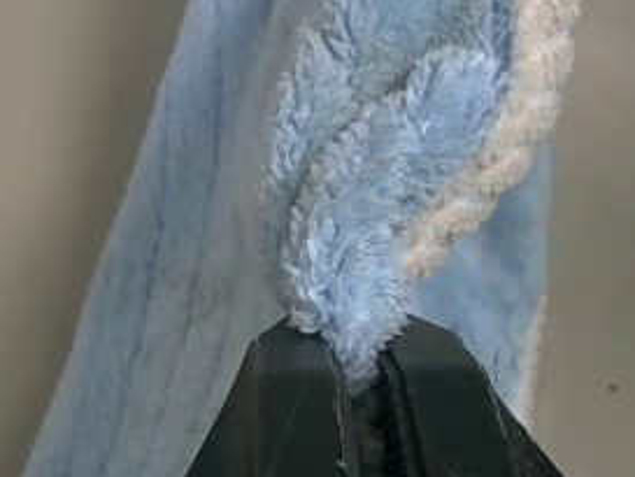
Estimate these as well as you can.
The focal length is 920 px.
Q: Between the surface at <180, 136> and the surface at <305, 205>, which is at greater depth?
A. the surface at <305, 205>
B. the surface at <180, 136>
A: B
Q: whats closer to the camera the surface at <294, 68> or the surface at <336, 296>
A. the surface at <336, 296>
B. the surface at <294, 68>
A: A
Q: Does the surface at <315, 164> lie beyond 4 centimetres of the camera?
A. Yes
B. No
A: A
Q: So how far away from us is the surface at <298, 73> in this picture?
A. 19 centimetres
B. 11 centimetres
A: B
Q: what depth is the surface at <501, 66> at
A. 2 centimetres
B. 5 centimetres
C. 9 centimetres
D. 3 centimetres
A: C
